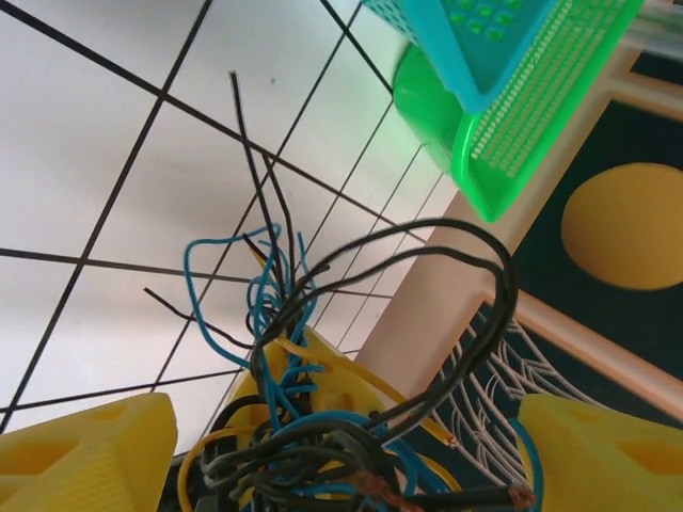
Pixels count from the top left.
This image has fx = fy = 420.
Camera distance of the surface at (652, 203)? 0.577 m.
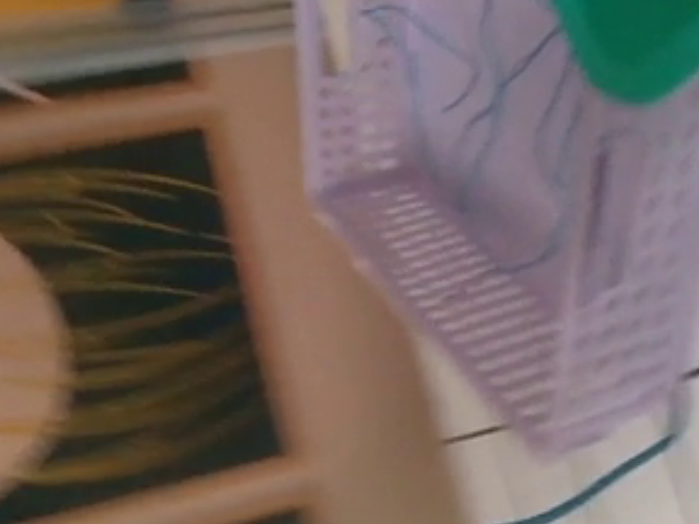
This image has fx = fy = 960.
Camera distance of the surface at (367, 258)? 0.620 m.
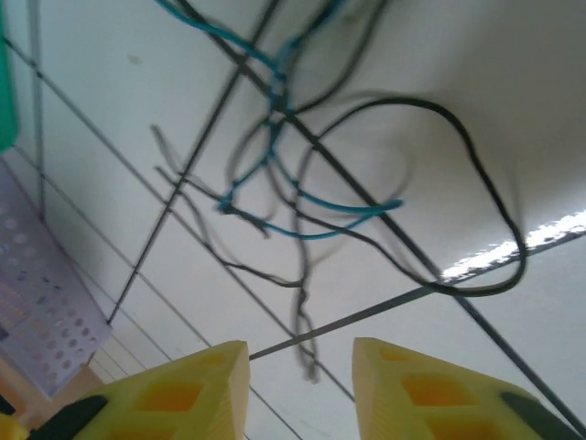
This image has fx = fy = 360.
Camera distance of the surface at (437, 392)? 0.071 m.
